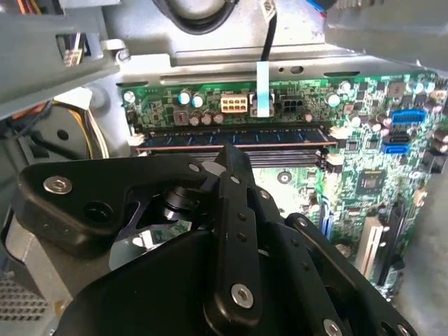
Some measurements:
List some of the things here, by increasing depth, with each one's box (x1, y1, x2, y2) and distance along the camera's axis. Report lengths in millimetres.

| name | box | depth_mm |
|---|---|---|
| black cable | [260, 13, 277, 62] | 178 |
| black cable | [78, 34, 87, 63] | 188 |
| black cable | [153, 0, 237, 35] | 189 |
| green motherboard | [120, 72, 448, 261] | 196 |

